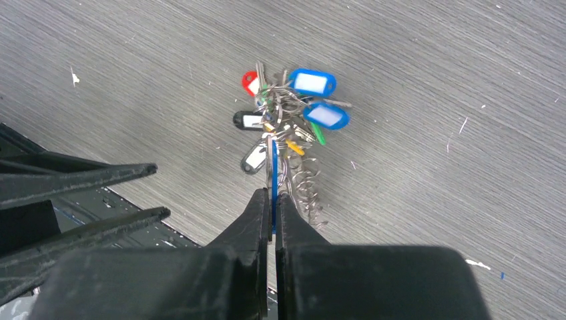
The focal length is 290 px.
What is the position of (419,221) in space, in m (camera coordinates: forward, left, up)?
(0.306, -0.149, -0.061)

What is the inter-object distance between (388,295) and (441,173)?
0.31 m

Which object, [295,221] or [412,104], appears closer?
[295,221]

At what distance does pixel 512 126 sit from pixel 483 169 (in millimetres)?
49

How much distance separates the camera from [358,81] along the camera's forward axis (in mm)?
294

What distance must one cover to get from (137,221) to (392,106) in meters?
0.25

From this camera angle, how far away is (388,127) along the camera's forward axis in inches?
11.68

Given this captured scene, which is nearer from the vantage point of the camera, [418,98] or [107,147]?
[418,98]

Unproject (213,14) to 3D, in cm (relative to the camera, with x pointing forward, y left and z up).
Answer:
(30.3, 7.0, 15.8)

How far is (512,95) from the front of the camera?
0.28 m

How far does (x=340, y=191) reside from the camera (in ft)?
1.03

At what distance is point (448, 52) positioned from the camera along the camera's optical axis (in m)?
0.28

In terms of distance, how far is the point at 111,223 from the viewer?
0.14 meters

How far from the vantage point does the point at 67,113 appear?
1.132 feet

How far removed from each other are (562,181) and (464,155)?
9.5 cm

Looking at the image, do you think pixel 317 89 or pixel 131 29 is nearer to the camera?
pixel 317 89

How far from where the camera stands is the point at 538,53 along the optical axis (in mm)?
267

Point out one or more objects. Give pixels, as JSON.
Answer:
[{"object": "keys", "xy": [280, 127]}]
